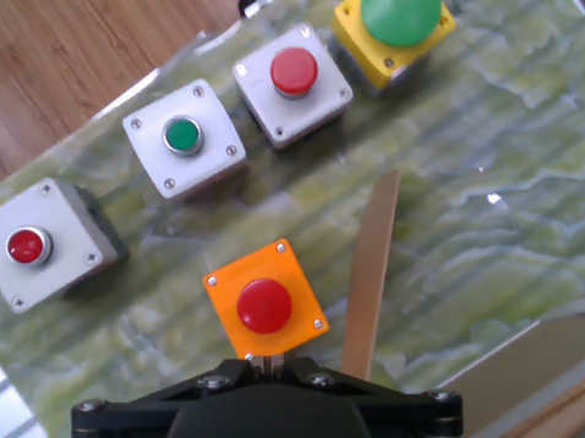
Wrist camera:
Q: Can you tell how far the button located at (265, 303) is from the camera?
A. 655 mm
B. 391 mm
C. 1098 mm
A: B
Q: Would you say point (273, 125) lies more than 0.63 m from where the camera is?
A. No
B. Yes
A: A
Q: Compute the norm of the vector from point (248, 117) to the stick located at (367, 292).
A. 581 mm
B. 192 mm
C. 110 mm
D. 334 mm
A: B
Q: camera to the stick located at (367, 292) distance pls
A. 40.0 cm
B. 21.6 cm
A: A
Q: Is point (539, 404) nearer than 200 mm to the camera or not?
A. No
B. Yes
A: A
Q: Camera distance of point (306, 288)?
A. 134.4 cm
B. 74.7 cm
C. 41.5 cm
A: C
